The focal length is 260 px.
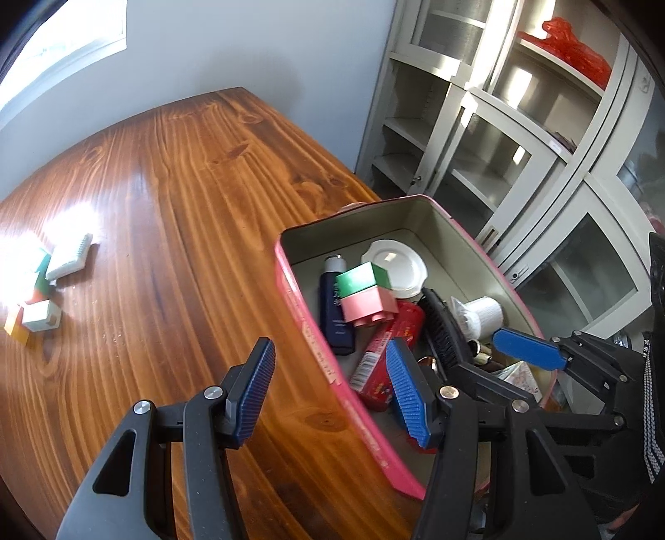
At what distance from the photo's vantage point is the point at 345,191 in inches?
13.07

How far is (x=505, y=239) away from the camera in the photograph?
73.8 centimetres

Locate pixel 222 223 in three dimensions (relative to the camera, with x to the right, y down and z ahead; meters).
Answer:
(-0.119, -0.064, 0.269)

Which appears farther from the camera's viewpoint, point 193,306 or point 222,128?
point 222,128

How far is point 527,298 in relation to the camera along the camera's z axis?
857 millimetres

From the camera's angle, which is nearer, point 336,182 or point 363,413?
point 363,413

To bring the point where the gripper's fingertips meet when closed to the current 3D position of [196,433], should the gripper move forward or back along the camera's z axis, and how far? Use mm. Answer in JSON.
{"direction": "back", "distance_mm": 75}

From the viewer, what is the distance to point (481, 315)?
20.5 cm

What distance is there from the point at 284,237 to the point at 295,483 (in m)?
0.193

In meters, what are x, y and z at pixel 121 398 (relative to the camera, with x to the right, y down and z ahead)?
(-0.178, 0.102, 0.150)

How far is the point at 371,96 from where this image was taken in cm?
91.7

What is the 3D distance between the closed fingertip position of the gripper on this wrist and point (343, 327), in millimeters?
68

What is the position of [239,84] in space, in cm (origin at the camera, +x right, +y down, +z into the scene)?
(-28.2, -62.2, 60.4)

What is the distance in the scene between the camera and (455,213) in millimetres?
1015

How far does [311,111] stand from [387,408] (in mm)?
1021

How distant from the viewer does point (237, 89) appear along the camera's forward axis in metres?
0.572

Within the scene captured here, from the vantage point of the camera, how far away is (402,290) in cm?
22.5

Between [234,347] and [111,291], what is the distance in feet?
0.514

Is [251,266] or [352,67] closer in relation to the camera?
[251,266]

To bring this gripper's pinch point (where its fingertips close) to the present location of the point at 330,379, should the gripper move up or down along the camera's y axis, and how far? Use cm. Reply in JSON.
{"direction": "down", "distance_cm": 4.1}

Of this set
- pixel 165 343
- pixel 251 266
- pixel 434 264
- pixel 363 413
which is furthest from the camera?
pixel 434 264

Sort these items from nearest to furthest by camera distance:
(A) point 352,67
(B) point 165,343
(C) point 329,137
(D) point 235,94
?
(B) point 165,343, (D) point 235,94, (A) point 352,67, (C) point 329,137

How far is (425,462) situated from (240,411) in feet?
0.600

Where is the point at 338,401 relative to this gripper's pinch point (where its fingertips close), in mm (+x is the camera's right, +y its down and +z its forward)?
(9, 61, 57)

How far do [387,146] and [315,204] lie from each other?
1134mm

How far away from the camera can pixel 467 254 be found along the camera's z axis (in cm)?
24.3

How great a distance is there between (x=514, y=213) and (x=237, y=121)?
32.93 inches
